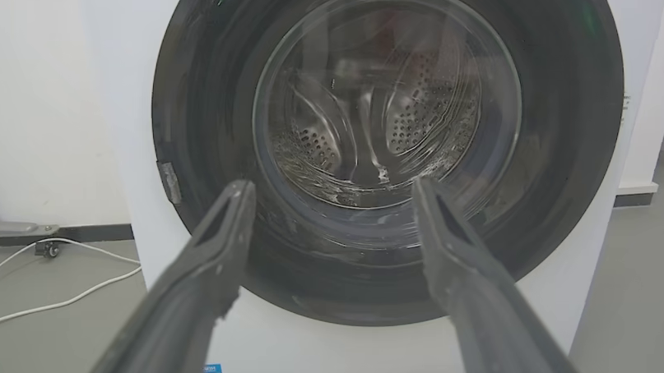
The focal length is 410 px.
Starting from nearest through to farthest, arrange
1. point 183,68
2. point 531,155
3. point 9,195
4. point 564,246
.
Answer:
point 183,68 → point 531,155 → point 564,246 → point 9,195

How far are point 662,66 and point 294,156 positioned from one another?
3.753 ft

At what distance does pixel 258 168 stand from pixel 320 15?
0.602 feet

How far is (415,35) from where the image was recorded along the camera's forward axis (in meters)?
0.434

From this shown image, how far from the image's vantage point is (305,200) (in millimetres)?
525

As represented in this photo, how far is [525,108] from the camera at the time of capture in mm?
438

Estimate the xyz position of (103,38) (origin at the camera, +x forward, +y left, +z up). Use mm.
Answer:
(395, 228, 148)

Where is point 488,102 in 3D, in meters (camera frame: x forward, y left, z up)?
(0.471, -0.186, 0.100)

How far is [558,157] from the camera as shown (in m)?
0.448

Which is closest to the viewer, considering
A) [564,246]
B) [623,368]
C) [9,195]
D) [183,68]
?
[183,68]

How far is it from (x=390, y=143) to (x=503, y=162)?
5.51 inches

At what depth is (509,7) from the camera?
382 millimetres

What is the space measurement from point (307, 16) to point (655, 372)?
852mm

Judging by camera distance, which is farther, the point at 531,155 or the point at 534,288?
the point at 534,288

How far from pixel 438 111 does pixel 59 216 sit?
1.115 m

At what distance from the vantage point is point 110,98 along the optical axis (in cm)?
42.0

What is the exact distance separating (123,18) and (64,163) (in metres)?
0.851

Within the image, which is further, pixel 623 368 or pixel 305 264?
pixel 623 368

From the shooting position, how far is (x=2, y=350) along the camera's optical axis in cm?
82.9

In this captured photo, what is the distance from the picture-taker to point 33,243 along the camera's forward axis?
3.759ft

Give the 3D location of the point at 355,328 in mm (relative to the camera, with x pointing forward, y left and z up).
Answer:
(579, -32, -201)

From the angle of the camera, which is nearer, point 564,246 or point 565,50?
point 565,50

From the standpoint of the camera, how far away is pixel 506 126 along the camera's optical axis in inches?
18.48
